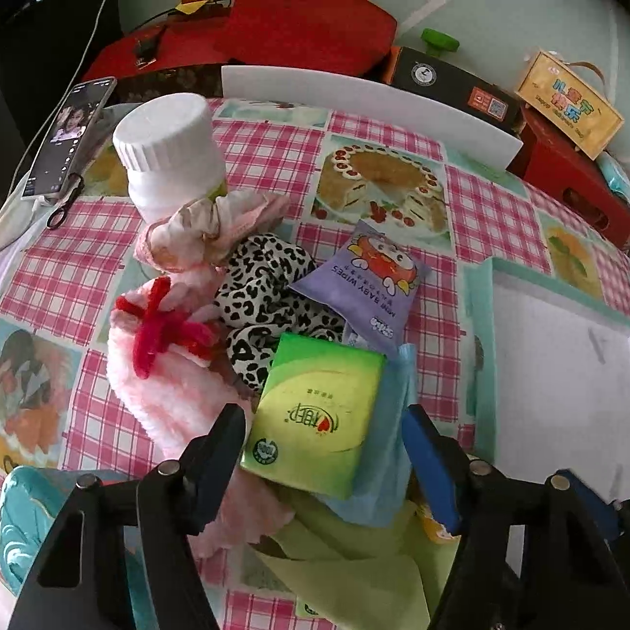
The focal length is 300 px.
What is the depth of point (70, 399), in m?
0.139
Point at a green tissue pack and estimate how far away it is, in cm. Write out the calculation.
Position in the image: (312, 416)
Edges: (260, 400), (367, 428)
Apparent size = √((367 − 260)² + (428 − 400)²) = 111 px
Actual size ≈ 4.5 cm
Distance = focal length × actual size ÷ apparent size = 300 × 4.5 ÷ 111 = 12.2 cm
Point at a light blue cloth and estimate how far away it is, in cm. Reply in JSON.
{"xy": [383, 473], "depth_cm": 11.9}
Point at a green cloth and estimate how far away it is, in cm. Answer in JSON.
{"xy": [366, 578], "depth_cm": 10.4}
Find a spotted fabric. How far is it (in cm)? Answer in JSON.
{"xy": [256, 303], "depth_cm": 13.2}
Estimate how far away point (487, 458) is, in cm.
13.8
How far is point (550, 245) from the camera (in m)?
0.242
